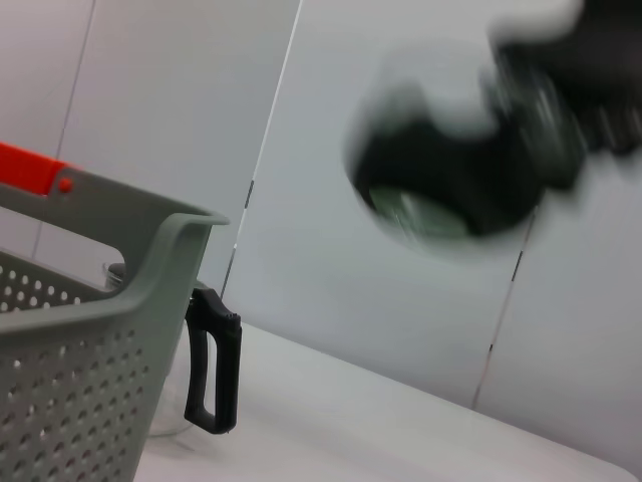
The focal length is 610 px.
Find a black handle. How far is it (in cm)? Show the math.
Location: (208, 315)
Edge pixels: (212, 433), (214, 290)
Size in the image = √((214 - 212)² + (433 - 290)²) = 143 px
Real size ≈ 10.9 cm
Depth = focal length × real size / size in the image = 610 × 10.9 / 143 = 46.5 cm
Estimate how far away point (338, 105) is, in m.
0.860
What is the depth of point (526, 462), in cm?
66.2
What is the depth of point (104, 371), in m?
0.249
